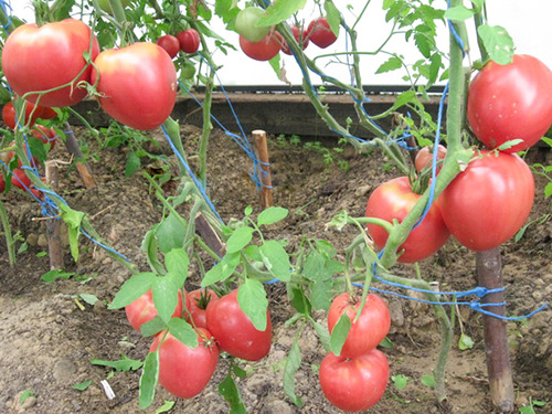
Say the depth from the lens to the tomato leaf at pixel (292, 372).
1.06 m
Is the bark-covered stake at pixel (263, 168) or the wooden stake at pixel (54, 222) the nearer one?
The wooden stake
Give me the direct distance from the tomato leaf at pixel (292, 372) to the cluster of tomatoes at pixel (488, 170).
0.37 m
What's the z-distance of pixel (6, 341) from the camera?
1.57 m
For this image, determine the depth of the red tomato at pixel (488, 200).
0.85 m
